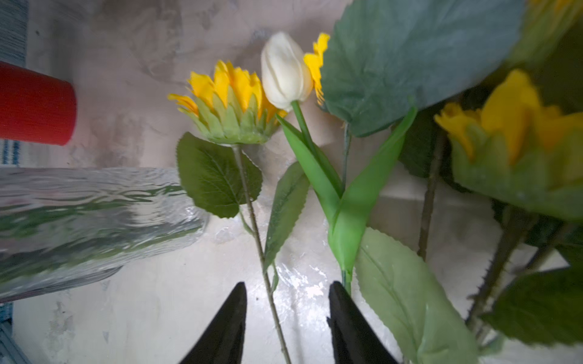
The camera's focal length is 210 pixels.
### will need to grip the white tulip at (286, 81), how wide is it
Use inches. No need to be exact. Return JSON.
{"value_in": 1}

